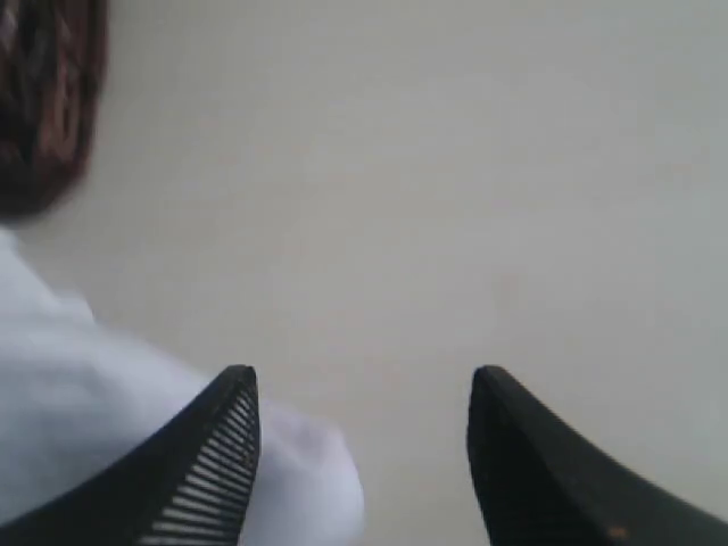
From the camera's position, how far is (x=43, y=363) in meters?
0.226

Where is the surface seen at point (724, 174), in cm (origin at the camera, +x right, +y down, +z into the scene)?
(13.9, -2.9, 21.7)

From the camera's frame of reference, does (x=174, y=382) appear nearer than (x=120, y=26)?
Yes

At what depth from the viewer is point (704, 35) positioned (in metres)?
0.237

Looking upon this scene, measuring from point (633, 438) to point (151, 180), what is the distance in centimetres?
22.1

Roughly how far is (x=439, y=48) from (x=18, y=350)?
8.70 inches

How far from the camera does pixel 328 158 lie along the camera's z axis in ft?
0.812

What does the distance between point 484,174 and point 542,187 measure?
0.024m

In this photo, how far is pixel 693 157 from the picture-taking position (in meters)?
0.221

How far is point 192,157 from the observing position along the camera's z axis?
0.259 m

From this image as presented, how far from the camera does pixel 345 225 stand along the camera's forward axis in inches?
9.27

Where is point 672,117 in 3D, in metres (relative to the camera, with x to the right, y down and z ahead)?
(0.125, -0.054, 0.228)

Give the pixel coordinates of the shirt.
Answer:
[102, 387]

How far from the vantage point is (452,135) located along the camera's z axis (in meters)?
0.241

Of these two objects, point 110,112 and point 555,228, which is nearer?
point 555,228

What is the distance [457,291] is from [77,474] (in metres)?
0.158

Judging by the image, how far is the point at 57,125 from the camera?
24.1 cm

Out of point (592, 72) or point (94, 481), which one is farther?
point (592, 72)
